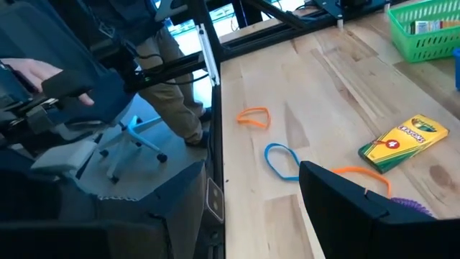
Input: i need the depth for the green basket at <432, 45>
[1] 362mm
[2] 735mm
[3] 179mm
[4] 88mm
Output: 1
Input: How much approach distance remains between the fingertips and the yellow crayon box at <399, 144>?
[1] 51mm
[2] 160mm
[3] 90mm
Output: 2
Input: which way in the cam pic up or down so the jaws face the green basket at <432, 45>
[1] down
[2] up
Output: 2
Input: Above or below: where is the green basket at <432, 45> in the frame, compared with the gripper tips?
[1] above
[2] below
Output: 1
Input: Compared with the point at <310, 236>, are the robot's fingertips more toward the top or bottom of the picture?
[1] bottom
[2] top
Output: 2
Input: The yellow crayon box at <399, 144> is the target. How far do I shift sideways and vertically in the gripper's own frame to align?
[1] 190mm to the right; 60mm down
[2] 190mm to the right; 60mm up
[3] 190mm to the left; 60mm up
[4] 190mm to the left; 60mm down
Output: 1
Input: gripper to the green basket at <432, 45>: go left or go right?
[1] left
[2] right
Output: 2
